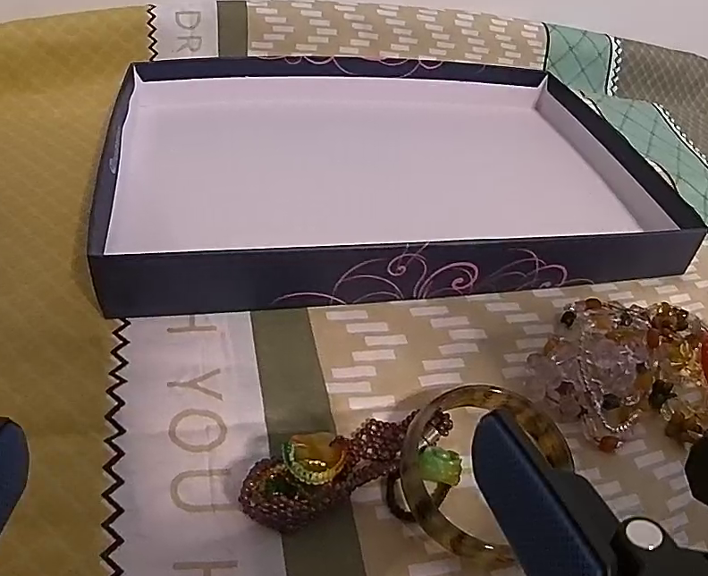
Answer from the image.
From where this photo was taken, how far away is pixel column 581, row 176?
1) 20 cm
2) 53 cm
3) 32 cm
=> 3
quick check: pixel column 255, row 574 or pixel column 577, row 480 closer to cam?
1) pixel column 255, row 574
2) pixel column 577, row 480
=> 2
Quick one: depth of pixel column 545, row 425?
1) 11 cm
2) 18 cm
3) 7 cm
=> 2
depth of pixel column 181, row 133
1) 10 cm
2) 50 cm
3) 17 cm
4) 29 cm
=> 4
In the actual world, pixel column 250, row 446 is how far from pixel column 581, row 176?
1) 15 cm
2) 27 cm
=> 2
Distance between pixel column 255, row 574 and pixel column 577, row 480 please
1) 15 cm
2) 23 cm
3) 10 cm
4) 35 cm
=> 3
